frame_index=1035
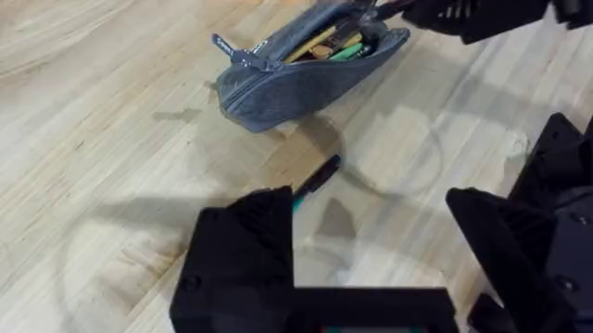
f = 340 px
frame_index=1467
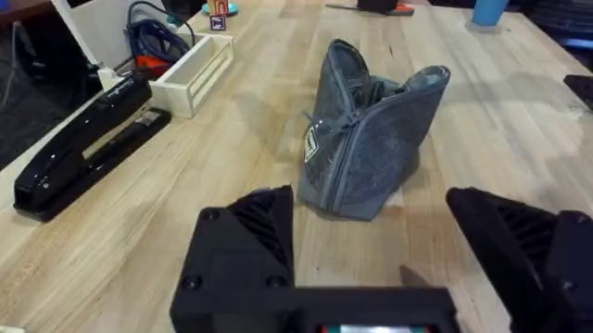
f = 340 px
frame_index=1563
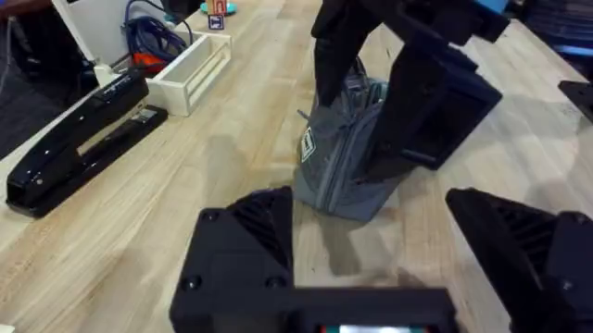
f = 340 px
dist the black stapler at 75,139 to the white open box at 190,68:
212 mm.
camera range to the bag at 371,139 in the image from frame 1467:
283 mm.
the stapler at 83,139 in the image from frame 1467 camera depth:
320 mm.
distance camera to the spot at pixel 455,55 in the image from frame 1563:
171 mm.
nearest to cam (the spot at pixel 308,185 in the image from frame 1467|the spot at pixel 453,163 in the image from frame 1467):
The spot at pixel 308,185 in the image from frame 1467.
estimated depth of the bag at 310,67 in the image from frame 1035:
323 mm.
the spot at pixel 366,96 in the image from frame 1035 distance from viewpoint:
443 mm.
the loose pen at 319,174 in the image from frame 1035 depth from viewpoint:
394 mm.
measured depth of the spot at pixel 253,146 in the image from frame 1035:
384 mm.
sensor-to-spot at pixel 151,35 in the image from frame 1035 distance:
374 mm.
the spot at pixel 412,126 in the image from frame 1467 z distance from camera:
334 mm.
